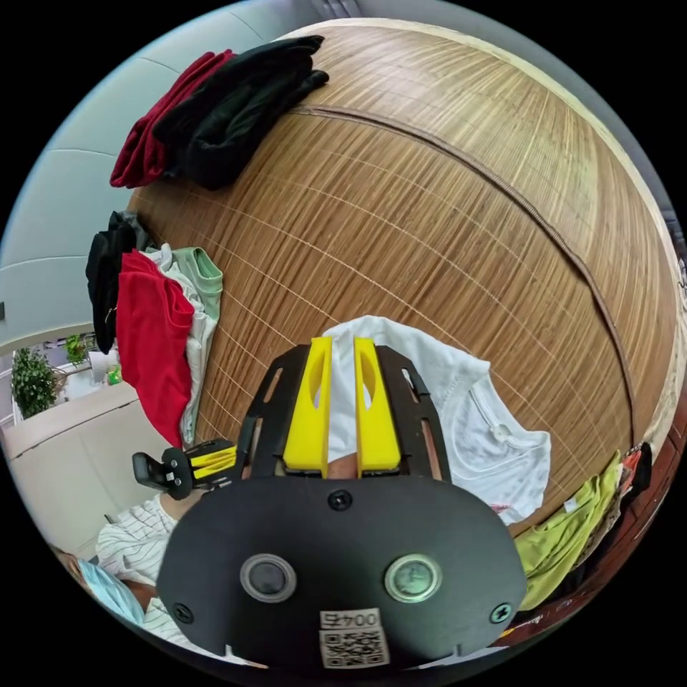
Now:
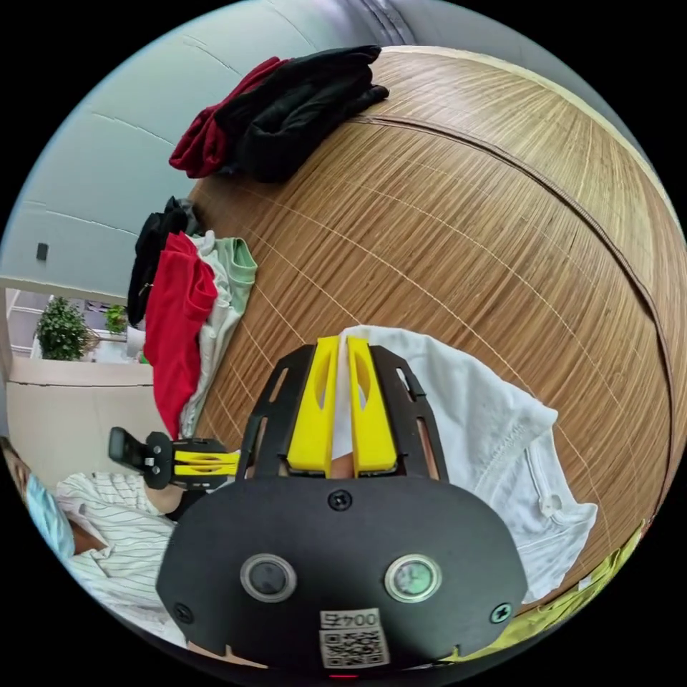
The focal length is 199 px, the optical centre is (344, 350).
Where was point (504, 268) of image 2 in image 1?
[437, 256]
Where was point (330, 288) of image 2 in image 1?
[296, 287]
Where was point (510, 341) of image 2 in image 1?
[444, 313]
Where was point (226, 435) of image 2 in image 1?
[227, 431]
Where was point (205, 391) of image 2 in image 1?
[197, 396]
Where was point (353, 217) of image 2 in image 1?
[305, 220]
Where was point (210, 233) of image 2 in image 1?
[166, 247]
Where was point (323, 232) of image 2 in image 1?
[280, 236]
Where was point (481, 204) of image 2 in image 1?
[419, 199]
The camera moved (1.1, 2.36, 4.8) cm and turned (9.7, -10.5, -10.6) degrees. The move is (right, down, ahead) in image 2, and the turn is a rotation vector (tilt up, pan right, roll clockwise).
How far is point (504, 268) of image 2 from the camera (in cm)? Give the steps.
Match in image 1: (437, 256)
Lens distortion: too large to triangulate
Depth ≈ 13.3 cm
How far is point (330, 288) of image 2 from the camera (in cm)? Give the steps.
Match in image 1: (296, 287)
Lens distortion: small
With the camera's turn undone = (296, 287) rotated by (-9.7, 10.5, 10.6) degrees = (343, 319)
Parallax in y = 319 - 288 = 31 px
Pixels from centre = 319 - 350 = -31 px
Depth = (focal length * move down - pixels from centre * move ahead) / parallax = (199 * 2.36 - (-31) * 4.8) / 31 = (469.64 - (-148.8)) / 31 = 618.44 / 31 = 19.9 cm
